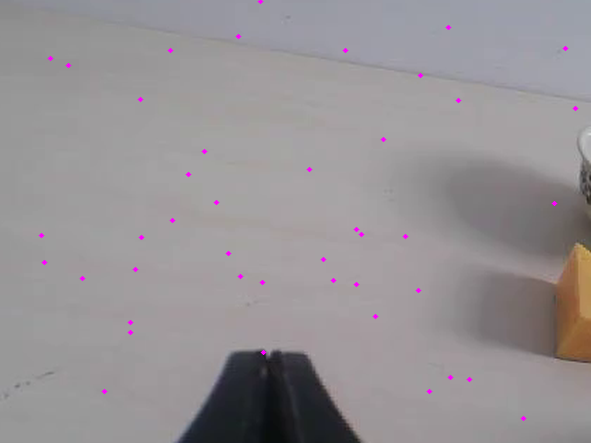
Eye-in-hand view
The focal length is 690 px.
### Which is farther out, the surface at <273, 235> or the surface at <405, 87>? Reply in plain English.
I think the surface at <405, 87>.

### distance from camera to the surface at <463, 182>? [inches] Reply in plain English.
20.4 inches or so.

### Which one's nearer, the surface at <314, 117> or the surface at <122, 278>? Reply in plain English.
Looks like the surface at <122, 278>.

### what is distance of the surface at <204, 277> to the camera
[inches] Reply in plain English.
About 15.4 inches from the camera.

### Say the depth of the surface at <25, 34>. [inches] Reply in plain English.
About 24.5 inches from the camera.

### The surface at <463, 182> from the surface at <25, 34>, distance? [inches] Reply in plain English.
roughly 16.0 inches

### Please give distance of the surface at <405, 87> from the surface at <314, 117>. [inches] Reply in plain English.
Roughly 4.7 inches in a straight line.

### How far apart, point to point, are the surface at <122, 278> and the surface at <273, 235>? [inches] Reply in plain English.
Close to 3.9 inches.

